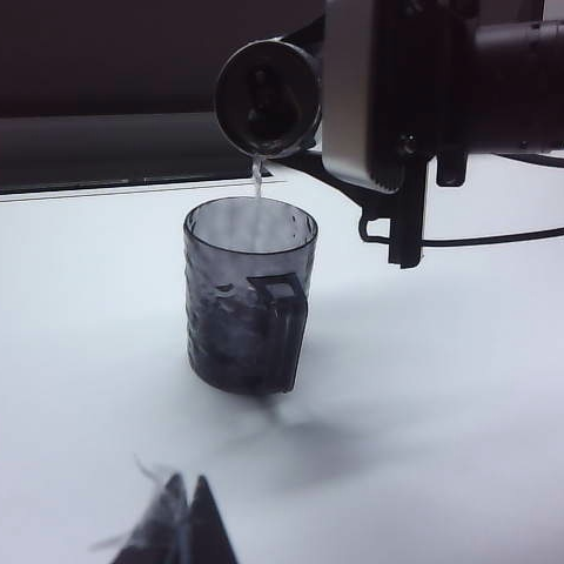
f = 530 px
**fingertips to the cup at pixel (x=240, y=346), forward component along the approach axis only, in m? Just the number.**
0.182

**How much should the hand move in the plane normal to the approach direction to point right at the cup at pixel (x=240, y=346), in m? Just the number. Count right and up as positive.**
+0.009, -0.098

